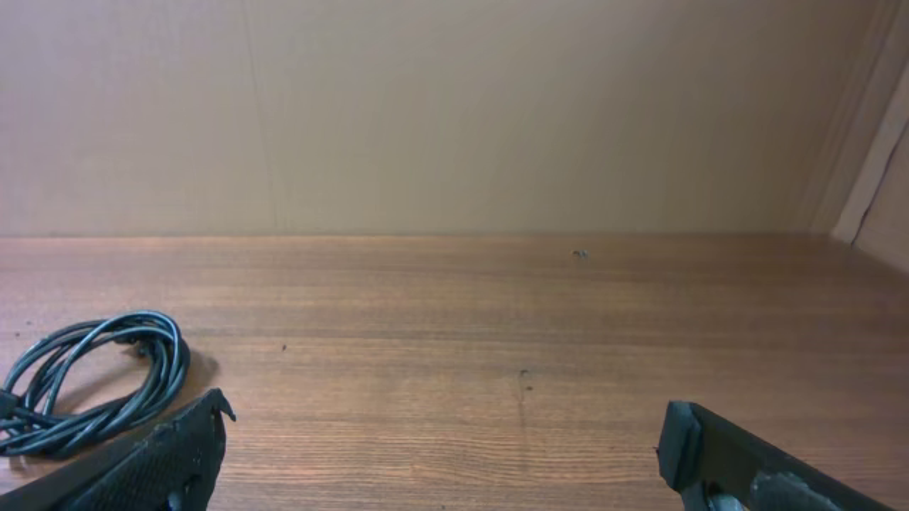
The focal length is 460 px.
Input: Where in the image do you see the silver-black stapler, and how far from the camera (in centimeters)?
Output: no silver-black stapler visible
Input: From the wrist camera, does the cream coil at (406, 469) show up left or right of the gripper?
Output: not in view
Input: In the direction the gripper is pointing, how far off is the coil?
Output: 21.9 centimetres
